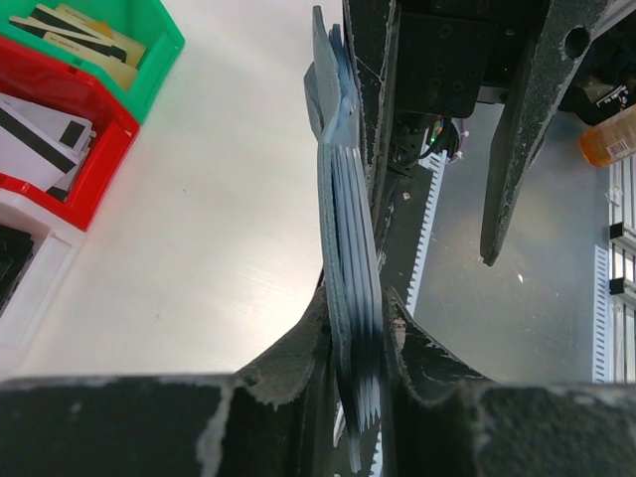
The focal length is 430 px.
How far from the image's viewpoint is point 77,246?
1.290ft

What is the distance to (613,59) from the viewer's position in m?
0.743

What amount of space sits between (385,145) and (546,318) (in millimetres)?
580

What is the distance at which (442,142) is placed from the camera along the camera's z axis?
2.119ft

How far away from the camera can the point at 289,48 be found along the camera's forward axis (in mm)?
583

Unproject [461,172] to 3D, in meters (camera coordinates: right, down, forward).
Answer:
(0.220, -0.101, 0.638)

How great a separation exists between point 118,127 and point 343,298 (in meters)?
0.391

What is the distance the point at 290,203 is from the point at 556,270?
0.449 metres

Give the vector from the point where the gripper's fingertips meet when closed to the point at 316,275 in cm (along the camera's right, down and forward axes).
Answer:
(-1.5, 2.4, 35.4)

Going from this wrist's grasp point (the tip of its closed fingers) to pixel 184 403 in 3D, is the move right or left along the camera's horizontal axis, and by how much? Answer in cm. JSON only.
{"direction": "left", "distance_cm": 2.5}

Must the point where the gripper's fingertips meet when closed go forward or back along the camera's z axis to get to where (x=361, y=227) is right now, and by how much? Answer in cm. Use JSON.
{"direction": "back", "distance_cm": 3.4}

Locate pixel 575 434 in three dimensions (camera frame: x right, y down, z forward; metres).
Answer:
(0.019, 0.015, 0.030)

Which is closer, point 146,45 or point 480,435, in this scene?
point 480,435

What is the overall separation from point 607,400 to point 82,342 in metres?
0.441

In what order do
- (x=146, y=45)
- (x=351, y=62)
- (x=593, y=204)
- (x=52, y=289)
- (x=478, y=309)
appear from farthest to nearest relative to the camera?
(x=593, y=204) > (x=478, y=309) > (x=146, y=45) > (x=52, y=289) > (x=351, y=62)

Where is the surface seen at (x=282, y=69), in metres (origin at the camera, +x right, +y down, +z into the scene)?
(-0.045, -0.221, 0.569)

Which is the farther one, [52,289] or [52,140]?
[52,140]

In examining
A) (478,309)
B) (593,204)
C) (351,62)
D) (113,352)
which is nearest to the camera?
(351,62)

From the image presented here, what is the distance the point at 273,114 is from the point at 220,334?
0.273 metres

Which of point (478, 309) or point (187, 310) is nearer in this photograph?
point (187, 310)

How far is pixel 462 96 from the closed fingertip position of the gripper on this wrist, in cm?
10.8

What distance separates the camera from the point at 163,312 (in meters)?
0.431

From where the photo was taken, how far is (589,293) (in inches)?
26.51

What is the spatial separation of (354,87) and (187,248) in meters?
0.353

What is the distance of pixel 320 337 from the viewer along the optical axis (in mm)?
98

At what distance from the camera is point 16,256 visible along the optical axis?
15.05 inches

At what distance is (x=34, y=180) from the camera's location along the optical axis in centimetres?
40.3
